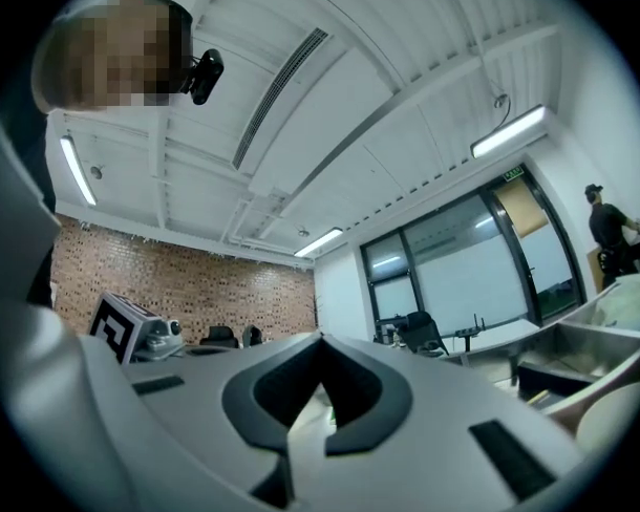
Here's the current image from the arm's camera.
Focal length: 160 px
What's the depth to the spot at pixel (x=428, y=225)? 251 centimeters
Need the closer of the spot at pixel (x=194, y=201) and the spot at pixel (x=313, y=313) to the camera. The spot at pixel (x=194, y=201)
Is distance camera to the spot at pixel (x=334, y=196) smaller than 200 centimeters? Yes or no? No
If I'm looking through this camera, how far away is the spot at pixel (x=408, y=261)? 267 centimeters
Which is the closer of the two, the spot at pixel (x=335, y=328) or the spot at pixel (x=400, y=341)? The spot at pixel (x=400, y=341)
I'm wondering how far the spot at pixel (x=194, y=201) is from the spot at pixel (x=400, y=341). 340 centimeters
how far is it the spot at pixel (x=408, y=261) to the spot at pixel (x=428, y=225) 77 centimeters
